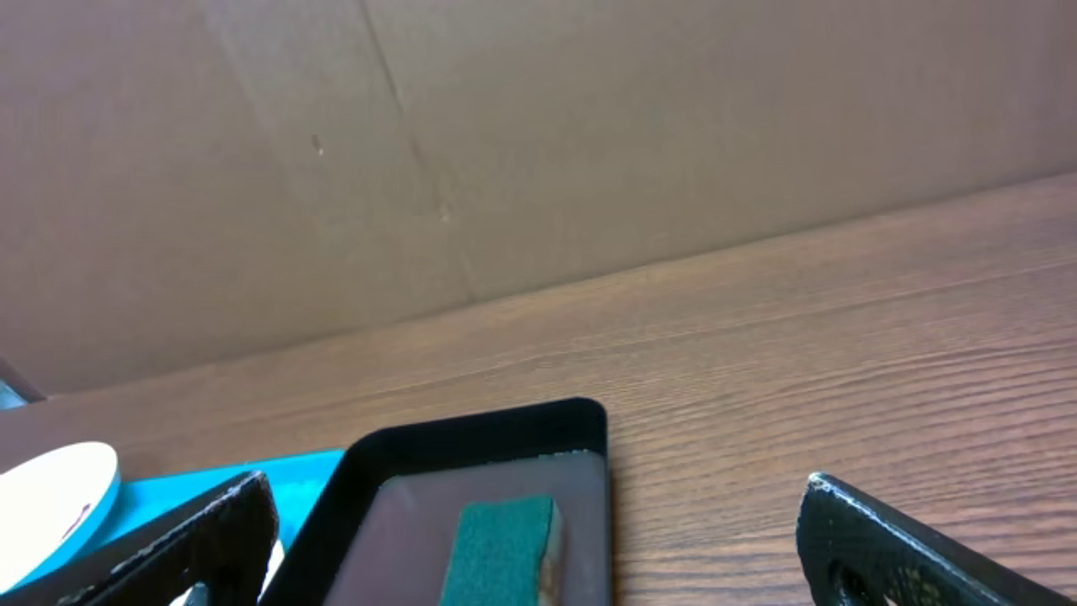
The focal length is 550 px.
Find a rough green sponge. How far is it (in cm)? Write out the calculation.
Position in the image: (502, 573)
Edge pixels: (453, 550), (559, 550)
Size in pixels = 559 - 453 = 106 px
Physical size ≈ 5.6 cm
Distance from the camera = focal length * physical size / size in pixels = 550 * 5.6 / 106 = 29.1 cm
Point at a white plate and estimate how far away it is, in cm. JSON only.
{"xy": [58, 490], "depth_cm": 48.8}
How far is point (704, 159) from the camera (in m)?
0.563
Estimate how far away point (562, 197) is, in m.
0.594
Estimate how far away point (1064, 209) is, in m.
0.476
